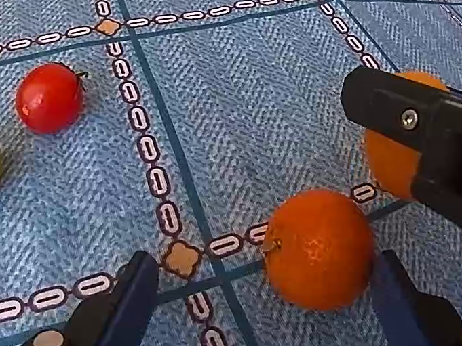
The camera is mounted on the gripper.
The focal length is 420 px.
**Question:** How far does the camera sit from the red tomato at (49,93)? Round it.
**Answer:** Roughly 14 cm

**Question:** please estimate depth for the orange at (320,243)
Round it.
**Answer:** Roughly 12 cm

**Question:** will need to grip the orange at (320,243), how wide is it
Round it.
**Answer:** Roughly 3 cm

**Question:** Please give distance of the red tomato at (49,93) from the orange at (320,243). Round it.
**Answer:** Roughly 11 cm

